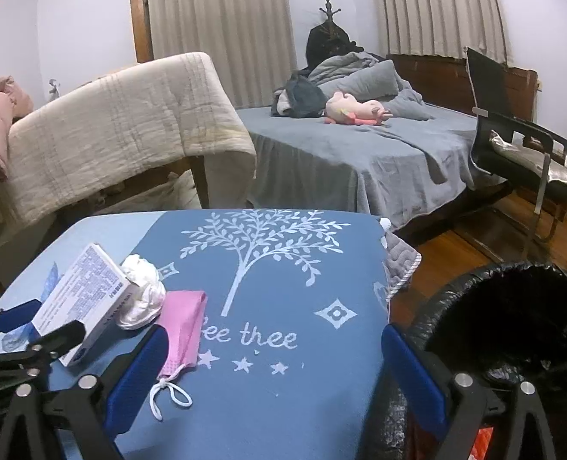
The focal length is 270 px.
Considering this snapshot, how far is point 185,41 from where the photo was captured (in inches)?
74.31

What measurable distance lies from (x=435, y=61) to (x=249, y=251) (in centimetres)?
284.2

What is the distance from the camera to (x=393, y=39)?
2.201 m

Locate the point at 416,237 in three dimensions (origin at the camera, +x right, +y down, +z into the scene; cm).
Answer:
(57.5, 2.3, 103.9)

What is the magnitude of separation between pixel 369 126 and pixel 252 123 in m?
0.751

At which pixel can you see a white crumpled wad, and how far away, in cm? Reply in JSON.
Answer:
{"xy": [143, 292], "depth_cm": 20.5}

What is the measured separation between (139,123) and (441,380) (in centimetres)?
67.4

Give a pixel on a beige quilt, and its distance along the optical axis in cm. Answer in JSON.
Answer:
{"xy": [124, 129], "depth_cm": 50.9}

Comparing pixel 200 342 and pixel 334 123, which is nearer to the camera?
pixel 200 342

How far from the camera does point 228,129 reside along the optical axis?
1.851 feet

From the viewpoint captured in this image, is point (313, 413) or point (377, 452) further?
point (313, 413)

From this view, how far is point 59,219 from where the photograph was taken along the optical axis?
4.849 ft

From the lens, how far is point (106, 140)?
0.496m

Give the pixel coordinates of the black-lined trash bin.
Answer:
[532,322]

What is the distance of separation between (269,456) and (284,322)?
0.109 metres

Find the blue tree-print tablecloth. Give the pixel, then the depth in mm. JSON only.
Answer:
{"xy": [274, 430], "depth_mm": 129}

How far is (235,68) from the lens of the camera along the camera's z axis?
2.258 m

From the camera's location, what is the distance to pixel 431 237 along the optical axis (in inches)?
43.37

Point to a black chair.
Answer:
(511, 142)

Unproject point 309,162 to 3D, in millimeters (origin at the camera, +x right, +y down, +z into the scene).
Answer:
(91, -236, 894)

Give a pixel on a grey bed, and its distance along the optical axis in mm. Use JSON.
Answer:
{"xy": [339, 150], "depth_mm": 790}

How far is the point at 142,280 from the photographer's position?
0.212m

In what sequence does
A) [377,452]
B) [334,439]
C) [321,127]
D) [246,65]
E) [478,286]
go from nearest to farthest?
[377,452], [334,439], [478,286], [321,127], [246,65]
